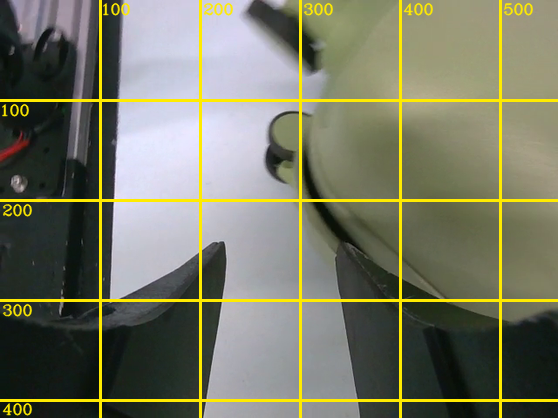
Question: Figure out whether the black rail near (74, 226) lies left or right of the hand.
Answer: left

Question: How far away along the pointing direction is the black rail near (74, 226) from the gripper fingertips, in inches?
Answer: 4.5

